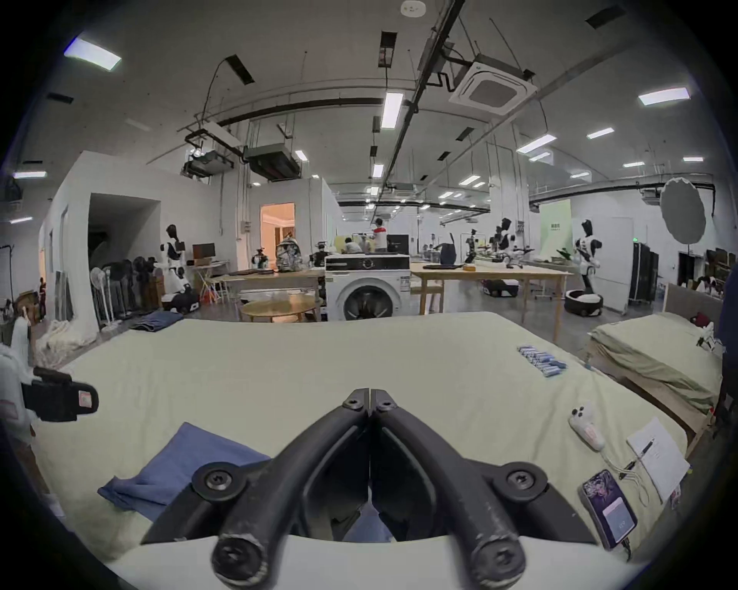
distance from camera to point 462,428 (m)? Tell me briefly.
0.35 meters from the camera.

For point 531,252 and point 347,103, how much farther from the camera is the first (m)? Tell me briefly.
Approximately 0.91 meters.

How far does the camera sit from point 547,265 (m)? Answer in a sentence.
It's roughly 3.34 meters from the lens.

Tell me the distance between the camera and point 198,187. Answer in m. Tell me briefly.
Maybe 4.21 meters.

